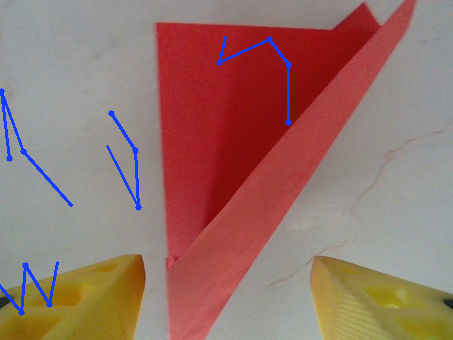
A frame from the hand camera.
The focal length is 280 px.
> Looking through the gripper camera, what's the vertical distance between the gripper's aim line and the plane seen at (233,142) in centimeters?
Up: 3.0 centimeters.
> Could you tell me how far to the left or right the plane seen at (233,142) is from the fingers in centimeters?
Right: 0.2 centimeters.
